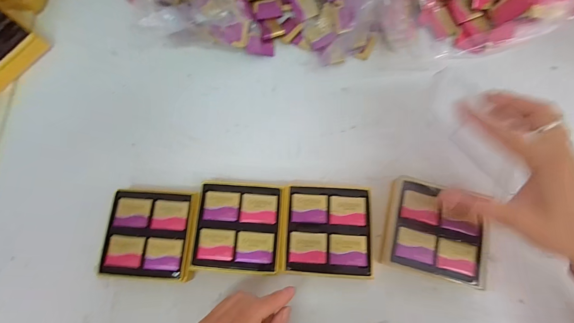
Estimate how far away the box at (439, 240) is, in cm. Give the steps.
Edge pixels: (385, 220), (486, 247)
True size ≈ 11.6 cm
Apparent size = √((486 − 385)² + (247 − 220)²) = 105 px
Focal length ≈ 280 px
Distance from the camera = focal length × true size ÷ apparent size = 280 × 11.6 ÷ 105 = 30.9 cm
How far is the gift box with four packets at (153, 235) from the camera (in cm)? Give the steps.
Edge pixels: (98, 271), (193, 271)
True size ≈ 11.1 cm
Apparent size = 193 − 98 = 95 px
Distance from the camera = focal length × true size ÷ apparent size = 280 × 11.1 ÷ 95 = 32.7 cm
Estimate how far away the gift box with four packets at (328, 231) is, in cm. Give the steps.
Edge pixels: (327, 186), (328, 275)
True size ≈ 10.1 cm
Apparent size = √((328 − 327)² + (275 − 186)²) = 89 px
Distance from the camera = focal length × true size ÷ apparent size = 280 × 10.1 ÷ 89 = 31.8 cm
